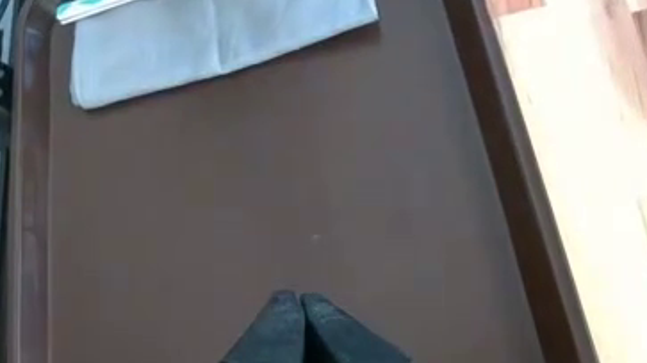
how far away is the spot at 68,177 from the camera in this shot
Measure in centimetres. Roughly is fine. 43 cm.
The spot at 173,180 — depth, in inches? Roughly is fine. 16 in.
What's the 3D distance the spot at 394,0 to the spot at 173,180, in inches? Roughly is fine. 8 in.
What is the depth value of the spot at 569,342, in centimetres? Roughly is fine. 31 cm.
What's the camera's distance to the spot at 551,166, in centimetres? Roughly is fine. 37 cm.
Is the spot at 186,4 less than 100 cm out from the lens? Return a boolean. True
